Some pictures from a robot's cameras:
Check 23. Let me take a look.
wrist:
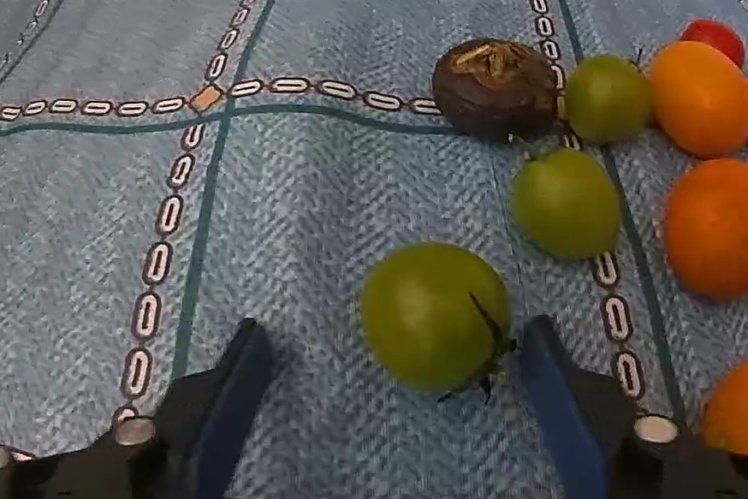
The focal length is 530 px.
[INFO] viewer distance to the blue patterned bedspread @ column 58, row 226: 143 millimetres
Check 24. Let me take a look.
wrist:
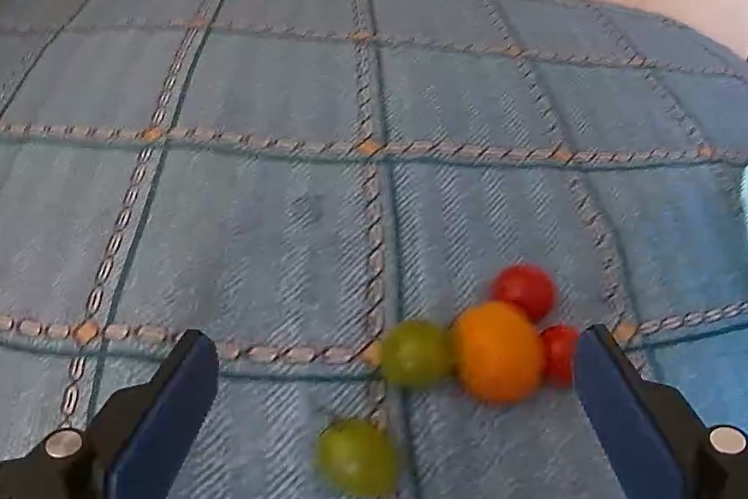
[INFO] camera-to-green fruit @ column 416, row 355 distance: 195 millimetres
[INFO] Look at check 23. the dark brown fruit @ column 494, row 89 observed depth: 155 millimetres
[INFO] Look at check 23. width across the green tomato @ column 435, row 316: 31 millimetres
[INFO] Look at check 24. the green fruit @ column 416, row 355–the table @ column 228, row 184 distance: 136 millimetres
